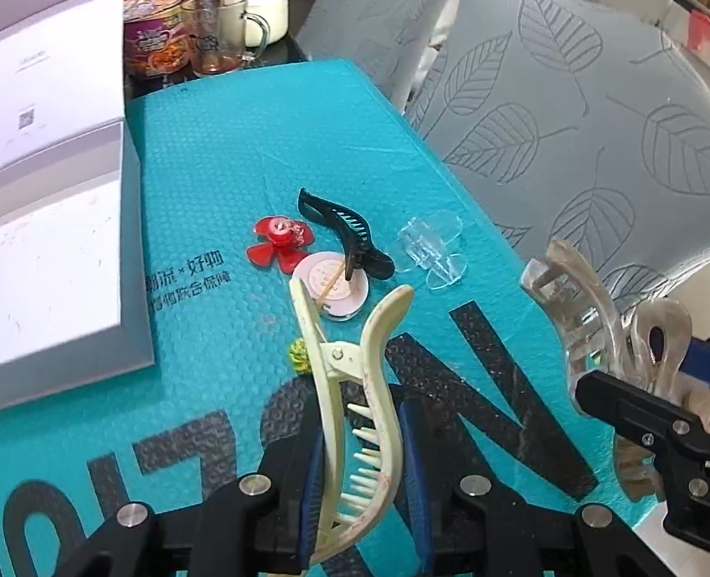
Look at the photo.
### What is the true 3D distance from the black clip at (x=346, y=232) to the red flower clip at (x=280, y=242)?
4.9 cm

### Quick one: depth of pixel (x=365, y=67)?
67.4 cm

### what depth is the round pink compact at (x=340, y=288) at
28.5 cm

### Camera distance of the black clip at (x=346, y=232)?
29.9 cm

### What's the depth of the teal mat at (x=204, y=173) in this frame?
34.8 cm

